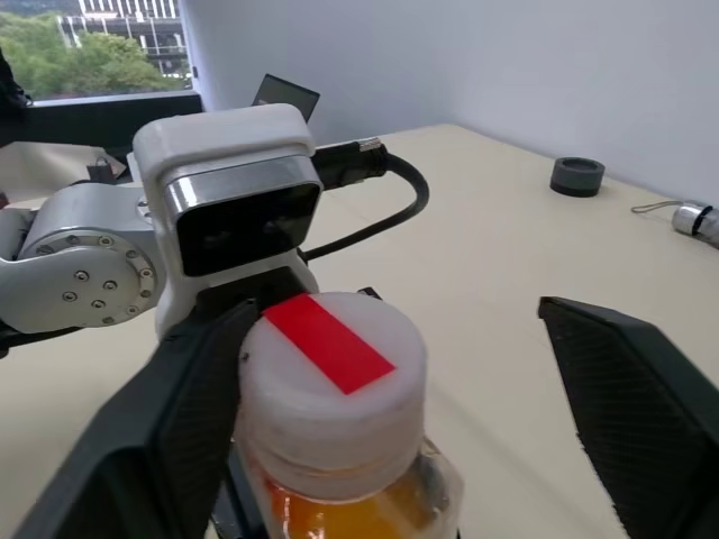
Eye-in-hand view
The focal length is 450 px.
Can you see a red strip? yes
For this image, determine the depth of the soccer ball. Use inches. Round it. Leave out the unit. soccer ball not found
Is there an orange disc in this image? no
